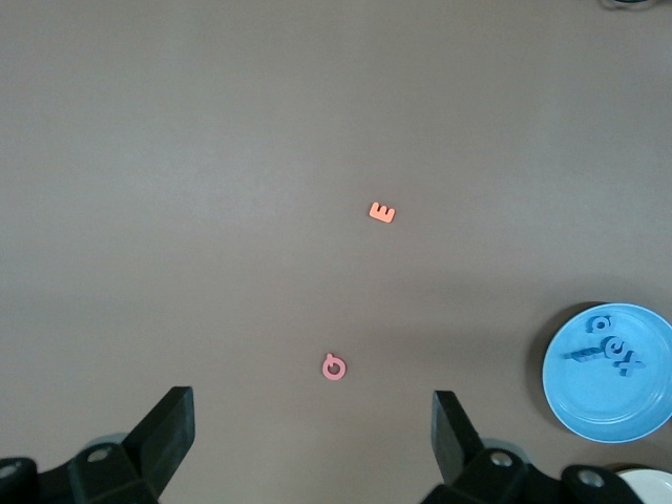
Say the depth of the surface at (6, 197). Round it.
58 centimetres.

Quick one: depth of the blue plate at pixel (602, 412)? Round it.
58 centimetres.

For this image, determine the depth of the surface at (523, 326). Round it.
58 centimetres.

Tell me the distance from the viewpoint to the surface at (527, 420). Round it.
59 centimetres.

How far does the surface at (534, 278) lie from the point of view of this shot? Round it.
57 centimetres.

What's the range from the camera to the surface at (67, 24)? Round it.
56 centimetres.

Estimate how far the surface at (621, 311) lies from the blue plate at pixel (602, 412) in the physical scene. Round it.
15 centimetres.

